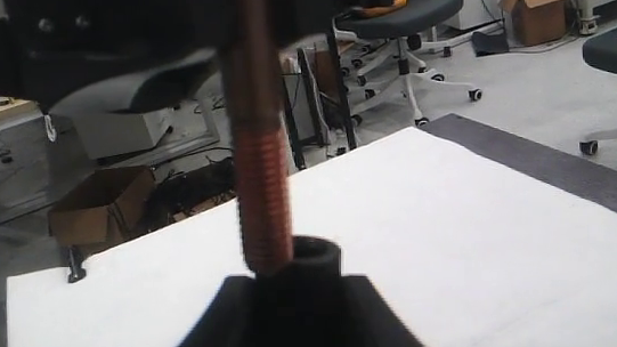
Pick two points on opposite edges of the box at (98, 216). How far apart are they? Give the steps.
Actual size ≈ 42.7 cm
Endpoints: (63, 245), (152, 174)
Size in the image = √((152 - 63)² + (245 - 174)²) = 114 px
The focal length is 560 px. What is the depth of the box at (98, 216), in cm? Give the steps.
Depth = focal length × actual size / size in the image = 560 × 42.7 / 114 = 209.8 cm
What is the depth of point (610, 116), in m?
2.255
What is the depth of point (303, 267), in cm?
10.2
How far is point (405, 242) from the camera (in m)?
0.599
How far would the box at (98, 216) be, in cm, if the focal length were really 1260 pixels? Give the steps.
Depth = focal length × actual size / size in the image = 1260 × 42.7 / 114 = 471.9 cm
